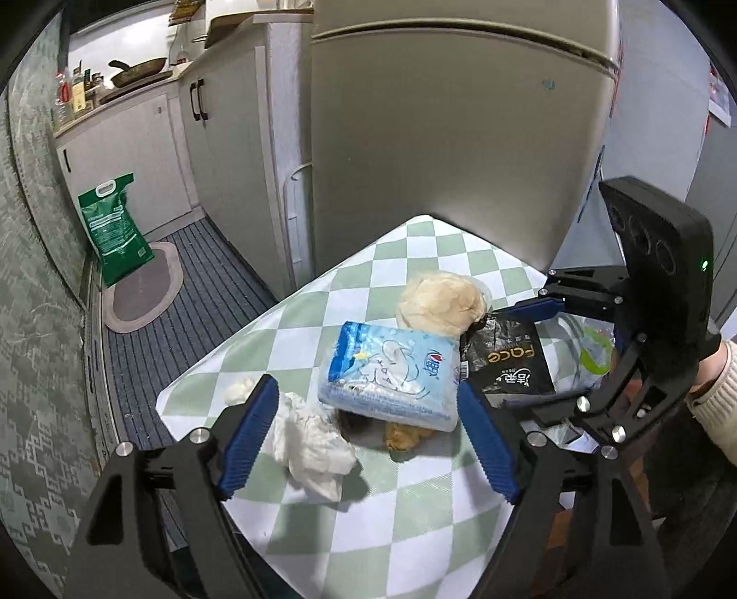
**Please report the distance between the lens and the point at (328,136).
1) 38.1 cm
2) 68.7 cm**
1

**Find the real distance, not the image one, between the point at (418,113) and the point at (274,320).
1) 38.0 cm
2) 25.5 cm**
2

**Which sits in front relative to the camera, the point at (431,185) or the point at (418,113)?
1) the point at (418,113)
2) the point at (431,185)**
1

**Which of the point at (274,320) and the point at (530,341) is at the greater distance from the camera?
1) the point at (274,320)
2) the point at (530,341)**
1

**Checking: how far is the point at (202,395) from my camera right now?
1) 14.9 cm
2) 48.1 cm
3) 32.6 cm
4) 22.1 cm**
1

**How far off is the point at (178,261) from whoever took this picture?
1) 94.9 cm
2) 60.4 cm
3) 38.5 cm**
1

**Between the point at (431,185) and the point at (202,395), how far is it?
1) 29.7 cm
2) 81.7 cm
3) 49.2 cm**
1

